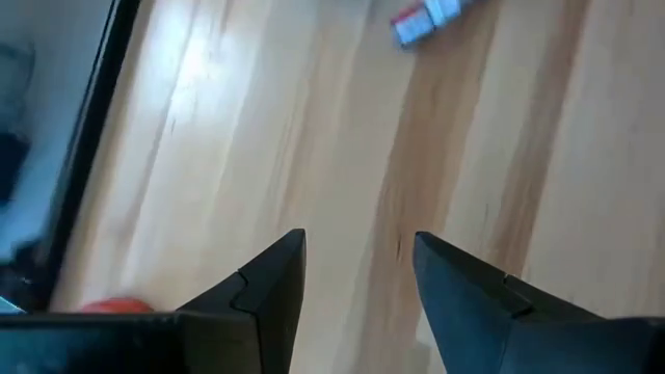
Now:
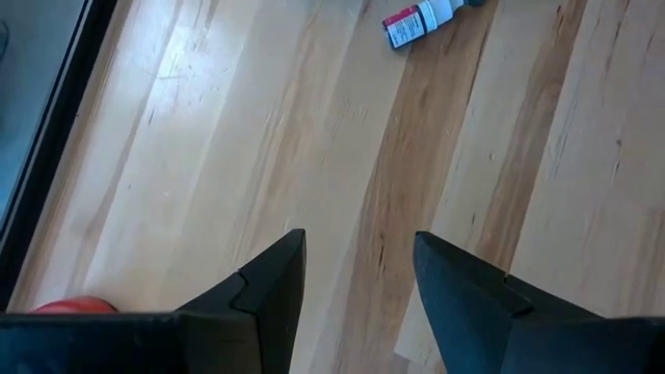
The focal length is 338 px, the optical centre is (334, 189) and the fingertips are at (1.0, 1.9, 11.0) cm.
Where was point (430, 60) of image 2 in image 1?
[438, 56]
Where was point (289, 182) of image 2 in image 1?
[306, 182]
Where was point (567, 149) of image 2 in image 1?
[578, 138]
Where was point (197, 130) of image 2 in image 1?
[217, 136]
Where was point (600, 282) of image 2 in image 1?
[616, 269]
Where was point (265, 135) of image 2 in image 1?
[282, 138]
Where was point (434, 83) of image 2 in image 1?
[444, 78]
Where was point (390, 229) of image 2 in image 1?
[405, 224]
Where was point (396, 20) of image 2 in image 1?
[404, 18]
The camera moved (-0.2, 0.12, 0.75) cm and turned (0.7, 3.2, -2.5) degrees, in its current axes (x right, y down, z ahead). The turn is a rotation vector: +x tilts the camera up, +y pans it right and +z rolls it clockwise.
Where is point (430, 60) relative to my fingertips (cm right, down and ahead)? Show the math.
Same point in image 1: (438, 56)
Lens distortion: small
Corrected for the turn = (438, 56) rotated by (-0.7, -3.2, 2.5) degrees = (423, 67)
Disparity in x = 423 - 430 = -7 px, too small to triangulate
Estimated depth ~ 20.7 cm
Right of the camera = (x - centre x) * depth / focal length = (430 - 334) * 20.7 / 338 = 5.9 cm
Down from the camera = (y - centre y) * depth / focal length = (60 - 189) * 20.7 / 338 = -7.9 cm
From the fingertips = (right, down, depth) - fingertips = (5.9, -7.9, 20.7) - (1.0, 1.9, 11.0) = (4.9, -9.8, 9.7) cm
Would the fingertips close on that exact spot? no
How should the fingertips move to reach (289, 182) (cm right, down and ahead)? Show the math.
Same point in image 1: (306, 182)
Lens distortion: small
Corrected for the turn = (306, 182) rotated by (-0.7, -3.2, 2.5) degrees = (287, 184)
Disparity in x = 287 - 289 = -2 px, too small to triangulate
Estimated depth ~ 23.1 cm
Right of the camera = (x - centre x) * depth / focal length = (289 - 334) * 23.1 / 338 = -3.1 cm
Down from the camera = (y - centre y) * depth / focal length = (182 - 189) * 23.1 / 338 = -0.5 cm
From the fingertips = (right, down, depth) - fingertips = (-3.1, -0.5, 23.1) - (1.0, 1.9, 11.0) = (-4.1, -2.4, 12.1) cm
Would the fingertips close on that exact spot? no
